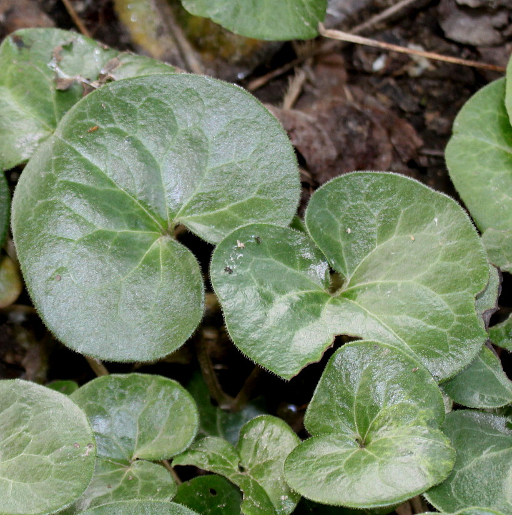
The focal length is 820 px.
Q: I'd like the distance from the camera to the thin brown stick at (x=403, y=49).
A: 0.250m
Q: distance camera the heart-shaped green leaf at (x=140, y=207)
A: 0.195m
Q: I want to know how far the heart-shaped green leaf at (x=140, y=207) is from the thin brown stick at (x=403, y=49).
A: 0.105m
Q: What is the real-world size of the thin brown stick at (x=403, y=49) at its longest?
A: 0.058m
